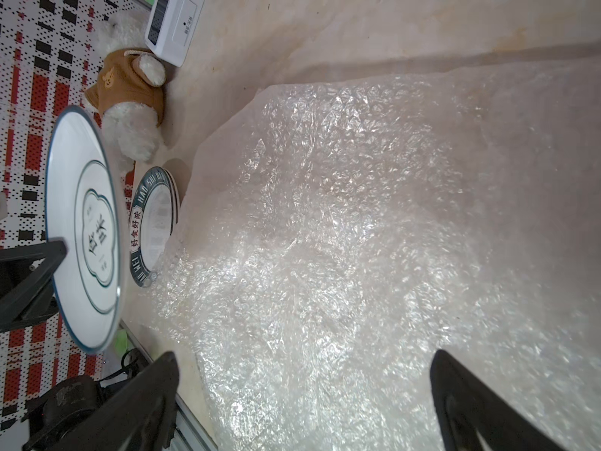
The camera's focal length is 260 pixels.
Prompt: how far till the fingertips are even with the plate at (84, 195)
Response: 143 millimeters

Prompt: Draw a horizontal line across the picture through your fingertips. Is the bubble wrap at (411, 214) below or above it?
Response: Above

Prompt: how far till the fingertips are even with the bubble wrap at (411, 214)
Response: 111 millimeters

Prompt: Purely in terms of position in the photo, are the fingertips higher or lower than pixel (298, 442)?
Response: Higher

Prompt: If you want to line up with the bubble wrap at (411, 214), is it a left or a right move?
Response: Right

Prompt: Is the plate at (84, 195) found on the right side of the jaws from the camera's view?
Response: No

